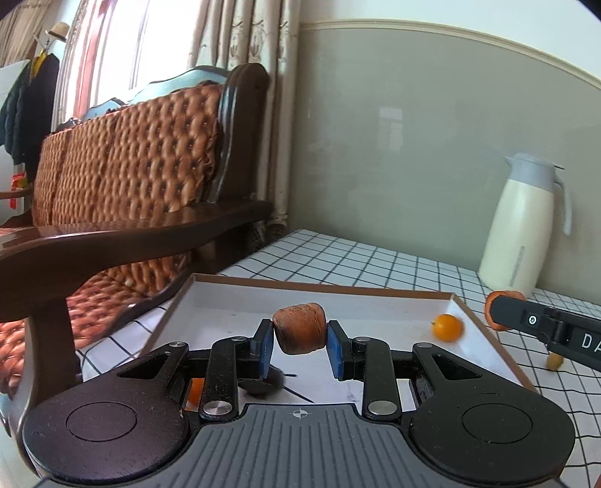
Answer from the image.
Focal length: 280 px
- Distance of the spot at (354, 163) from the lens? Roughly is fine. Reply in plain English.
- The depth is 618 millimetres.
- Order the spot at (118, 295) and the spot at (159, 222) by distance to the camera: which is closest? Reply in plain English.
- The spot at (159, 222) is nearer the lens.
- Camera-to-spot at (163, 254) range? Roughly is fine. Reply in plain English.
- 378 millimetres.
